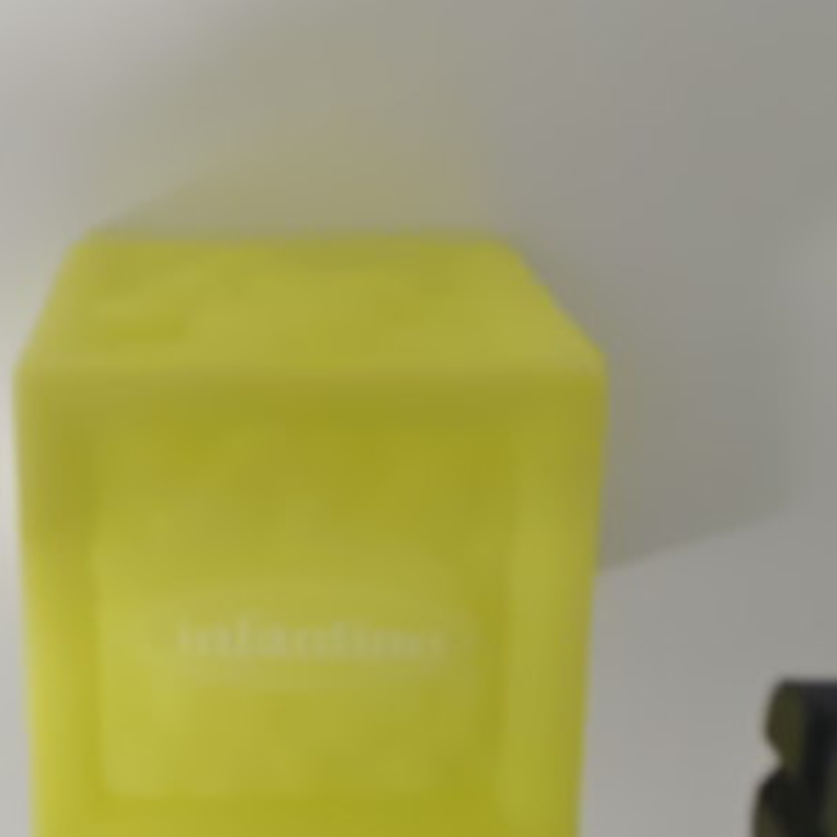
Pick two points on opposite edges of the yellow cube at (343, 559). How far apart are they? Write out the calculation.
Real size ≈ 5.3 cm
Edge pixels: (23, 559), (592, 559)
Size in the image = 592 - 23 = 569 px
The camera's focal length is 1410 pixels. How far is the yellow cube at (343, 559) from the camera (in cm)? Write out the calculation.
Depth = focal length * real size / size in the image = 1410 * 5.3 / 569 = 13.1 cm
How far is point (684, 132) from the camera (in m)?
0.173
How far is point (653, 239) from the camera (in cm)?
17.7
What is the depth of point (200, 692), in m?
0.136
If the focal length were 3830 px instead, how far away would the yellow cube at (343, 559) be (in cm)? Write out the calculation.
Depth = focal length * real size / size in the image = 3830 * 5.3 / 569 = 35.7 cm
